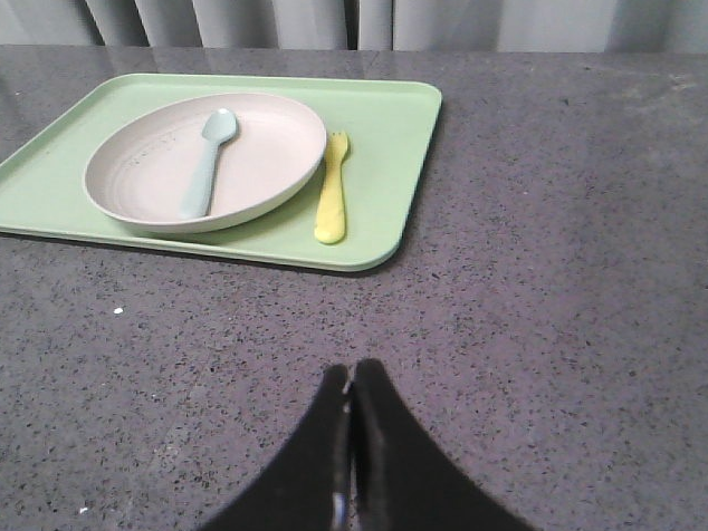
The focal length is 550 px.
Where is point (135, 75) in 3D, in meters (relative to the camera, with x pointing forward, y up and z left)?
(0.619, 0.215, 0.246)

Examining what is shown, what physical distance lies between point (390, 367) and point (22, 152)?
0.419 metres

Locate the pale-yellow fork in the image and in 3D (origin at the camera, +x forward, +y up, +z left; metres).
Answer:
[331,203], at (0.417, 0.047, 0.017)

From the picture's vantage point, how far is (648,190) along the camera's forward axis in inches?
16.06

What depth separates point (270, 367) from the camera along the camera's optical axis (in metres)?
0.320

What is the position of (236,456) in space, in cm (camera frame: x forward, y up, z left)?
(28.2, -9.7, 6.0)

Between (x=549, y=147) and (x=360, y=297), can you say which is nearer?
(x=360, y=297)

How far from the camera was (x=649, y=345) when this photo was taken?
1.013 ft

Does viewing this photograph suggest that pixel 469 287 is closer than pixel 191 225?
Yes

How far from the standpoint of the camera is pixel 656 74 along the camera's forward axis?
0.537 metres

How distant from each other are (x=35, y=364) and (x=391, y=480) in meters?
0.333

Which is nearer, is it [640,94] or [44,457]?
[44,457]

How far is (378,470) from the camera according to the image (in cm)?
7.5

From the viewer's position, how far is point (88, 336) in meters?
0.350

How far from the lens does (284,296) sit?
36.1 centimetres

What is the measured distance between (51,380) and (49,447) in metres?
0.046

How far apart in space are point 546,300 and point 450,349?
71mm

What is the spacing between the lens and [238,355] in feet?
1.078
